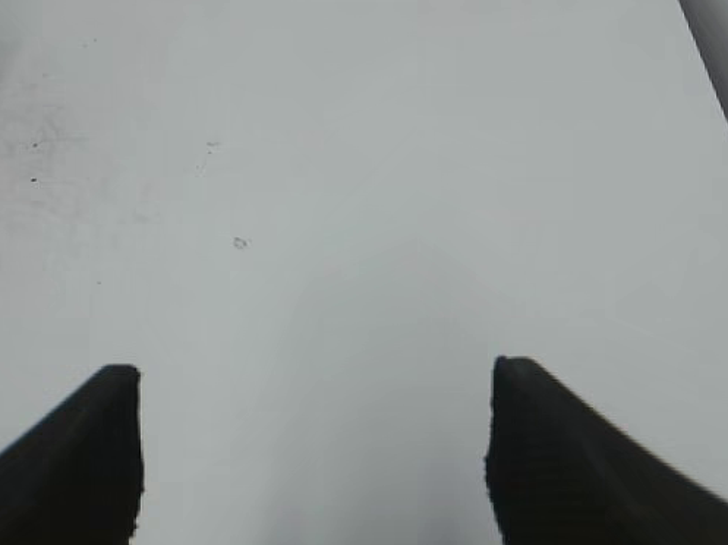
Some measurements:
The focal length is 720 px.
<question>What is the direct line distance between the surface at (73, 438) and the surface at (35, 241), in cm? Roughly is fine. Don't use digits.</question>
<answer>thirty-four centimetres</answer>
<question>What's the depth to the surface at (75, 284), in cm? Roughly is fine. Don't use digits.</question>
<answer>thirty-eight centimetres</answer>
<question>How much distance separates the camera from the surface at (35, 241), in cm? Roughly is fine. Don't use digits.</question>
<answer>forty centimetres</answer>
